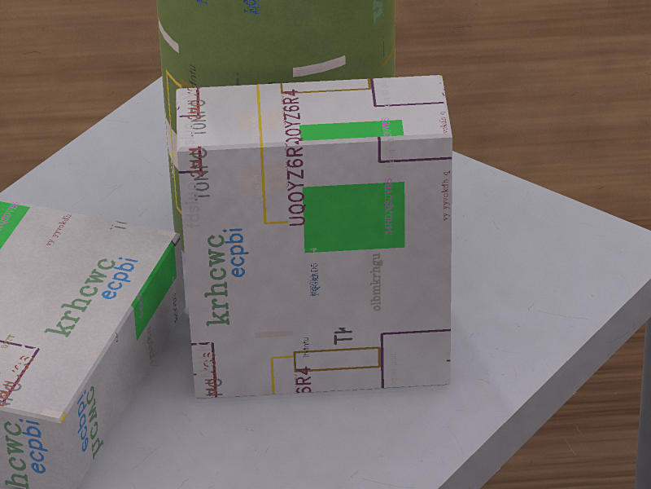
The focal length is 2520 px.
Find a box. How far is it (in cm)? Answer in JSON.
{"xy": [316, 235], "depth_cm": 65.7}
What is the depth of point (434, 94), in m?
0.655
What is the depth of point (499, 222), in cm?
75.0
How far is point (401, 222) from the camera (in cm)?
65.6
